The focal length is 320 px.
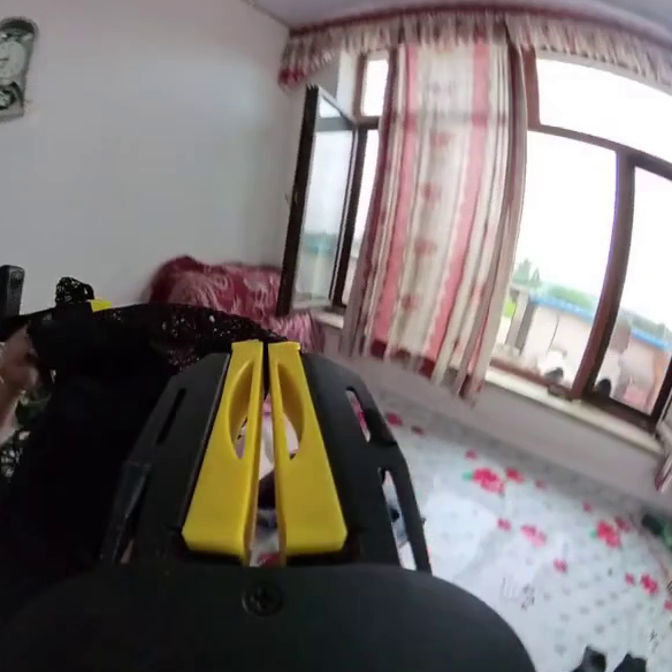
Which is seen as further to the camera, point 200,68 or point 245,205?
point 245,205

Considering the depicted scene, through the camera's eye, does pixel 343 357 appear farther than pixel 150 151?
Yes

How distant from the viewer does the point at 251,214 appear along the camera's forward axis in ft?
7.156

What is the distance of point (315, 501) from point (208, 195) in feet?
7.081

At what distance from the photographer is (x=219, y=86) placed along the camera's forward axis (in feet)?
5.345

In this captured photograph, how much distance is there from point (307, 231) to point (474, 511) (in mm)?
1857

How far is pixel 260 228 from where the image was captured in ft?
7.509

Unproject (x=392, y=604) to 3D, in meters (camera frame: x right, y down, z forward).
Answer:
(0.012, 0.044, 0.043)

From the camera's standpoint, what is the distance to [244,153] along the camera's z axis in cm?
196.8

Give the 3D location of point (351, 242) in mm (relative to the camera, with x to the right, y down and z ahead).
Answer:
(132, -695, 2407)

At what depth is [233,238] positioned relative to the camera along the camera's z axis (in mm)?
2114

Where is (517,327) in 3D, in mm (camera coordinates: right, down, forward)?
(1150, -62, 1934)

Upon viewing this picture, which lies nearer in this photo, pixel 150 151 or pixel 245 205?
pixel 150 151

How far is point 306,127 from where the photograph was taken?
68.00 inches

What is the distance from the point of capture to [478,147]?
168.7cm

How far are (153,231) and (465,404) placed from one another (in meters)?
2.137

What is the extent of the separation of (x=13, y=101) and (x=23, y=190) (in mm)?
448

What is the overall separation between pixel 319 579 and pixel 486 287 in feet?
6.386

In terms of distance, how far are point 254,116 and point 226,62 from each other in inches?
17.04

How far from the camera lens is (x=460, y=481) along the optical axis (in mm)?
1500

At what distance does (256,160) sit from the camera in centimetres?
206.3
